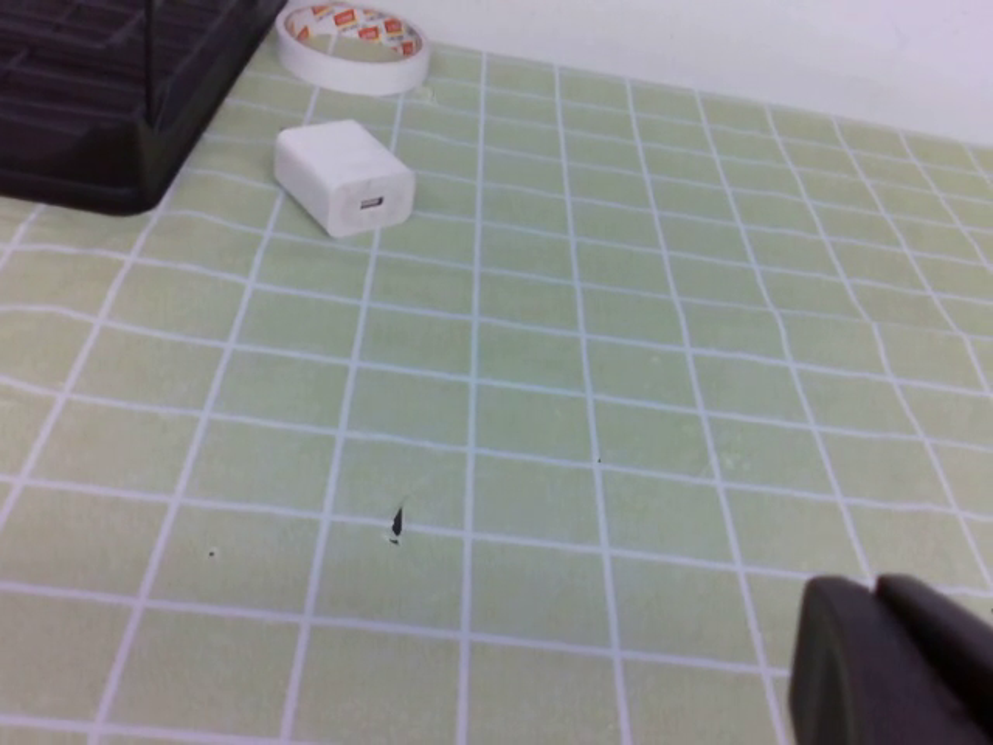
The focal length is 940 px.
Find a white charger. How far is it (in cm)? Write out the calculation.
Pixel: (335, 169)
Edges: (295, 127), (392, 223)
Size in the image = √((392 − 295)² + (223 − 127)²) = 136 px
Real size ≈ 6.5 cm
Depth = focal length × real size ÷ size in the image = 940 × 6.5 ÷ 136 = 44.9 cm
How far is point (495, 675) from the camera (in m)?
0.287
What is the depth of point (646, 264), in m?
0.481
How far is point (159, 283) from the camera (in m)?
0.394
